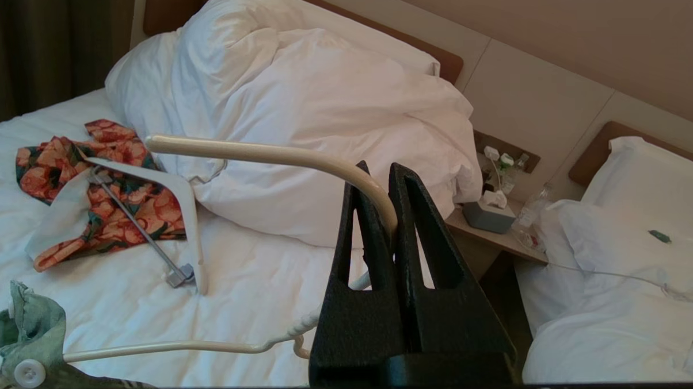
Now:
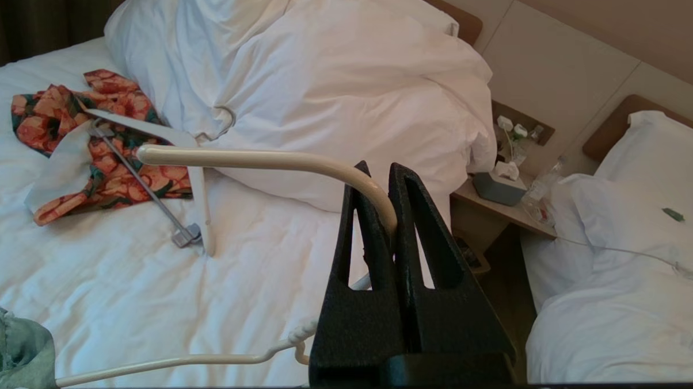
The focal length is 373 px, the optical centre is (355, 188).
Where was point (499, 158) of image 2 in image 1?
[486, 187]
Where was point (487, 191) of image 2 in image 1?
[477, 219]
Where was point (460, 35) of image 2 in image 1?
[441, 73]
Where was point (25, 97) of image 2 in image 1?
[29, 149]
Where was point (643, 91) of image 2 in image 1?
[621, 117]
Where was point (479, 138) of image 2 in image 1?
[463, 170]
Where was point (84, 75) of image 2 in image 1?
[85, 125]
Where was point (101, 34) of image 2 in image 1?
[102, 85]
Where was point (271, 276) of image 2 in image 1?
[262, 313]
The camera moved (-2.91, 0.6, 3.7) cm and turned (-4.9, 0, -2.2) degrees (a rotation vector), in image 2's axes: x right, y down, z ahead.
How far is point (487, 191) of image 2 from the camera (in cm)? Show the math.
Match in image 1: (477, 219)
Lens distortion: small
With the camera's turn undone = (477, 219) rotated by (4.9, 0, 2.2) degrees = (476, 192)
Parallax in x = 476 - 487 = -11 px
Pixels from centre = 476 - 355 = 121 px
Depth = (focal length * move right - pixels from centre * move ahead) / parallax = (373 * (-2.91) - 121 * 3.7) / (-11) = (-1085.43 - 447.7) / (-11) = -1533.13 / (-11) = 139.4 cm
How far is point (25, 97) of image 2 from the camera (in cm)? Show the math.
Match in image 1: (29, 149)
Lens distortion: small
With the camera's turn undone = (29, 149) rotated by (4.9, 0, 2.2) degrees = (27, 104)
Parallax in y = 104 - 97 = 7 px, too small to triangulate
Depth ~ 75.0 cm
